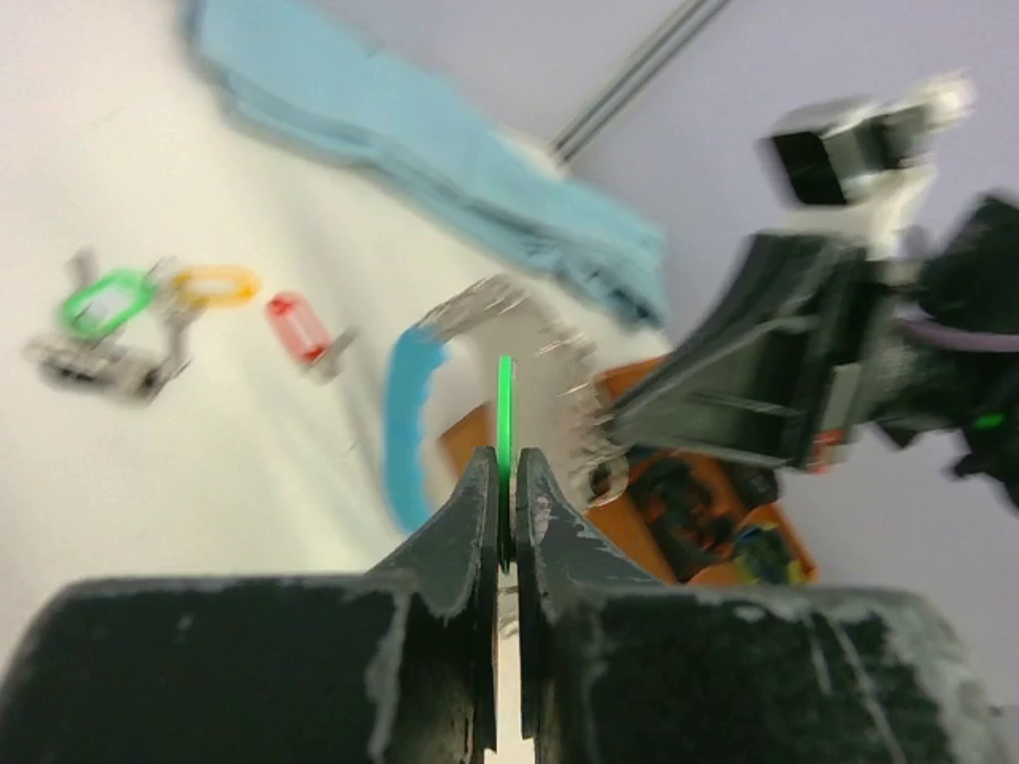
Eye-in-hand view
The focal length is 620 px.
The red tag seen at x=295, y=322 or the thin green plastic key tag seen at x=107, y=303: which one is nearer the camera?
=> The thin green plastic key tag, by the look of it.
Determine whether the thin green plastic key tag seen at x=107, y=303 is wider than 1.3 cm. (yes/no)
=> yes
Report the longest visible dimension of the red tag seen at x=295, y=322. Give it in cm.
=> around 4.7 cm
